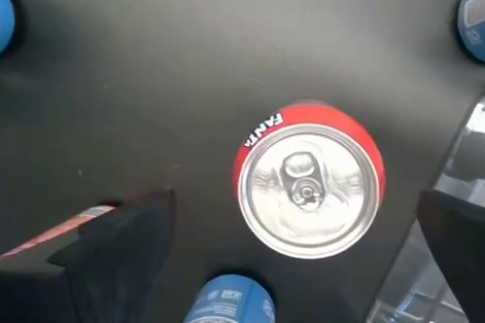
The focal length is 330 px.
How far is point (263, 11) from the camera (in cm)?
23.9
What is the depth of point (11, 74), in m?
0.272
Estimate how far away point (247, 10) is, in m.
0.240
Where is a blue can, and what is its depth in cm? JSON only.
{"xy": [229, 301], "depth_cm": 23.2}
